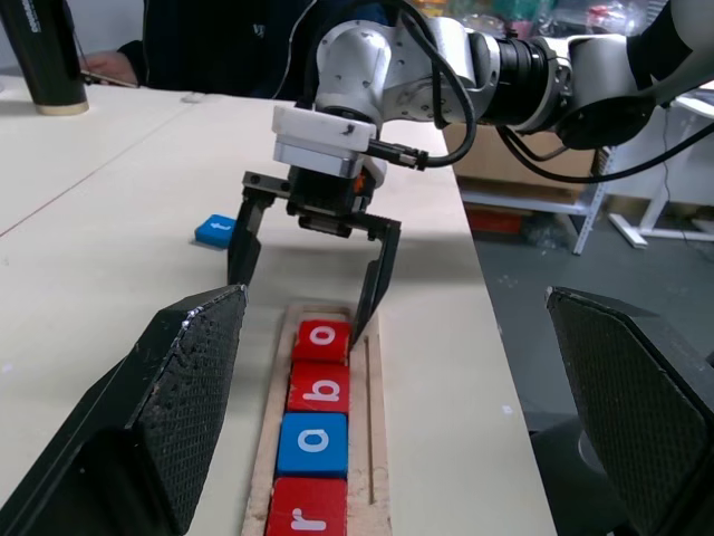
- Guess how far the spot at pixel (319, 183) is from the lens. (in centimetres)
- ~25.7 cm
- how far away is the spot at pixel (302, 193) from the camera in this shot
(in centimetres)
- ~25.9 cm
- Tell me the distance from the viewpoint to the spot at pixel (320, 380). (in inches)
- ~9.3 in
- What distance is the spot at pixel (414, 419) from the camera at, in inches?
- ~9.1 in
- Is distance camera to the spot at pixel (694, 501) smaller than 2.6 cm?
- no
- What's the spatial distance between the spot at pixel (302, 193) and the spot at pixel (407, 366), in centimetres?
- ~12.0 cm
